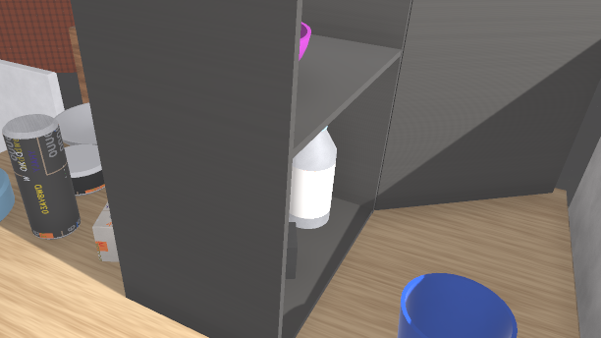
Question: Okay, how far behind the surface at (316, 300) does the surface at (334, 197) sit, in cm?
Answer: 15.6

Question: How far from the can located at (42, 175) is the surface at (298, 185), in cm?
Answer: 26.9

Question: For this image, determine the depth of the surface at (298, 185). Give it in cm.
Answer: 52.9

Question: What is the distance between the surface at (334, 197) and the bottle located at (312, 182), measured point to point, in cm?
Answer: 10.1

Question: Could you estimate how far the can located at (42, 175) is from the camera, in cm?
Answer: 47.4

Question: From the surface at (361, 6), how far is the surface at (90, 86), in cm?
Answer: 28.7

